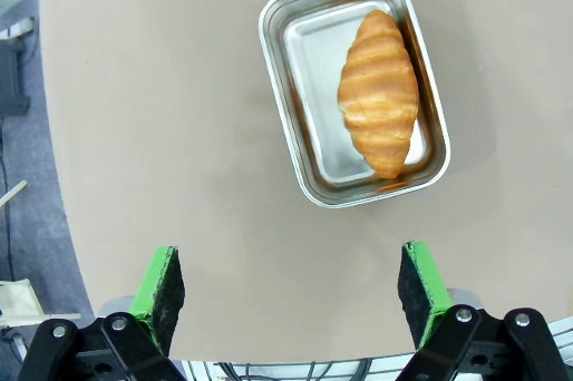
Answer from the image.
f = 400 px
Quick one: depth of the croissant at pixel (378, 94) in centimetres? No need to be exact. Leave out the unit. 32
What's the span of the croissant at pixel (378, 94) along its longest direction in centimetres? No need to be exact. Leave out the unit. 15
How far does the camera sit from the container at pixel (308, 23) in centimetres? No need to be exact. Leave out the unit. 37
